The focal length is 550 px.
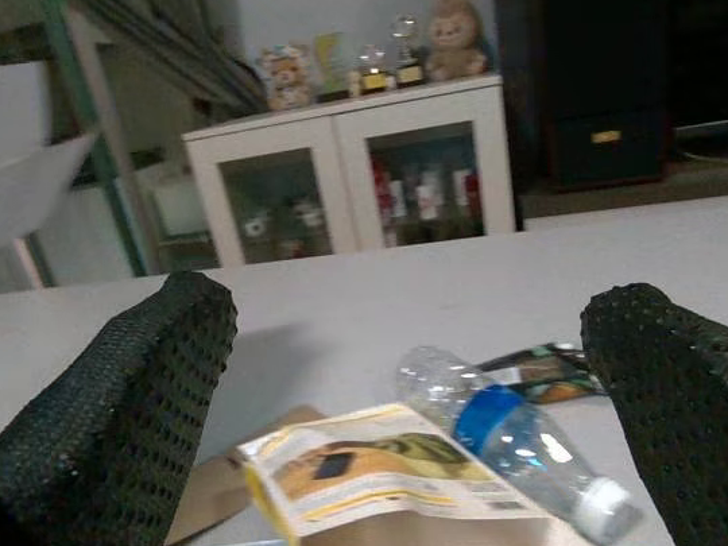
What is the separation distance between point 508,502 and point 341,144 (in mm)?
1010

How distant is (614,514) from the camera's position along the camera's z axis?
0.815ft

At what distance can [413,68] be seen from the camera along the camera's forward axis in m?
1.326

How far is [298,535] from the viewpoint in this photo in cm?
18.6

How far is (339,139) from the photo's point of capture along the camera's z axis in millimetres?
1153

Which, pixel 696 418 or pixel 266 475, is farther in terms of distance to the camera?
pixel 266 475

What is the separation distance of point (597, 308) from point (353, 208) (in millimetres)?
1114

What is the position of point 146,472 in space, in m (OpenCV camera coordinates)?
(-0.027, 0.025, 0.070)

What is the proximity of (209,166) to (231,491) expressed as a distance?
1.001 meters

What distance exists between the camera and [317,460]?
25.2cm

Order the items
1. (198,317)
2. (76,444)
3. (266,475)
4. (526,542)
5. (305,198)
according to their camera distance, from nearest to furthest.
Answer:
(76,444), (198,317), (526,542), (266,475), (305,198)

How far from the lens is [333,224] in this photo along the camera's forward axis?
1.218m

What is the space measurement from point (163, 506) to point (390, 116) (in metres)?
1.102

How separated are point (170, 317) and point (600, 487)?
24.3cm

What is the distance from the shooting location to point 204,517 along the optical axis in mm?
326

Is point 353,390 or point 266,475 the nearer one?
point 266,475

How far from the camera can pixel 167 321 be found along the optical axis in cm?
7.6

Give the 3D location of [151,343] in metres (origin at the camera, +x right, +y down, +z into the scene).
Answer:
(-0.027, 0.009, 0.071)

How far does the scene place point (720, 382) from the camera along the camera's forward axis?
0.067m

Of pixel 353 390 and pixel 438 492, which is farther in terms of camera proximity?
pixel 353 390

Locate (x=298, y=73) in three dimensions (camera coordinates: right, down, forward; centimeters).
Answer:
(-16.3, -49.9, 135.8)

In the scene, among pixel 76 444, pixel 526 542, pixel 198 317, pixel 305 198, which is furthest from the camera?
pixel 305 198

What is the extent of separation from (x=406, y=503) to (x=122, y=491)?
5.99 inches
